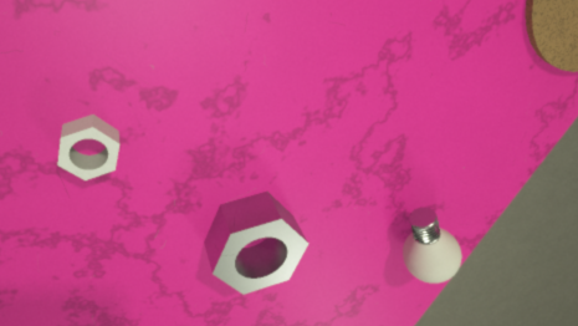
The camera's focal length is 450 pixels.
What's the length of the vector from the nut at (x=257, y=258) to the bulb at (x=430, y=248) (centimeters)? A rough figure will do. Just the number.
9
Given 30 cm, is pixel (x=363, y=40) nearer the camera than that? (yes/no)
yes
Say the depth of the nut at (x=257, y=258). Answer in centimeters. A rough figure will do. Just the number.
22
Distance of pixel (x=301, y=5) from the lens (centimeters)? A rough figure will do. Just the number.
17
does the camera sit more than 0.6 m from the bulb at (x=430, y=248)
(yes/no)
no
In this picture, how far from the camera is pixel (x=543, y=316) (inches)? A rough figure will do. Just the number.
88
